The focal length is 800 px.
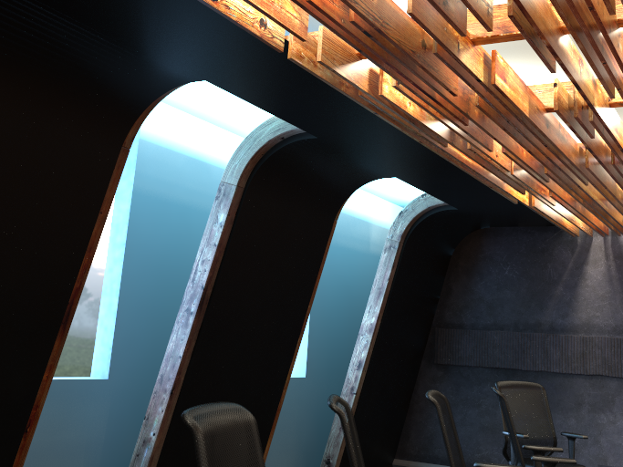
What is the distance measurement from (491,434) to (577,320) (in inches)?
69.7

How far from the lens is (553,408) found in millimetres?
9876

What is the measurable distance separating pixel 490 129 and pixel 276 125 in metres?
1.83

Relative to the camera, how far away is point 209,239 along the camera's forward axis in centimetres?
659

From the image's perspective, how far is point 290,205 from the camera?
23.7 feet

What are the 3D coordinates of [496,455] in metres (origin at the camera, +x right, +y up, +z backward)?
(2.26, -2.68, -10.14)

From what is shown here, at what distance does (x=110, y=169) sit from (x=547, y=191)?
14.1ft

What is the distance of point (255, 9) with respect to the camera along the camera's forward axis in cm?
390

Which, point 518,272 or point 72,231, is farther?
point 518,272

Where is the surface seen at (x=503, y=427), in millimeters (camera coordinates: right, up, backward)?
(1714, -1705, -7355)

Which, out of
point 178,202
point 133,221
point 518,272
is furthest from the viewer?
point 518,272

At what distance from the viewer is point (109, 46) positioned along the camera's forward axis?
4.56m

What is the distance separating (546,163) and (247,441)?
4.06 metres

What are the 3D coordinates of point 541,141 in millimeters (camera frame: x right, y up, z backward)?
(1618, 642, -5558)

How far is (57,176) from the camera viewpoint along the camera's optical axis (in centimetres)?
497

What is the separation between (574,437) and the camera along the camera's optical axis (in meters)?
7.34

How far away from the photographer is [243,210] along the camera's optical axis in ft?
21.8

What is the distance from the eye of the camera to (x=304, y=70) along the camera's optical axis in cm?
475

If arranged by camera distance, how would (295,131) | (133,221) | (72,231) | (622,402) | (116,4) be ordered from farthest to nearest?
(622,402) > (133,221) > (295,131) > (72,231) > (116,4)

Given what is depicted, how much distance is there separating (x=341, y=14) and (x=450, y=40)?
2.03 feet

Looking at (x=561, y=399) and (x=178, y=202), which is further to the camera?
(x=561, y=399)

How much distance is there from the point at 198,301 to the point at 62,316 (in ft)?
4.59

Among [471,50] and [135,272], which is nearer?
[471,50]
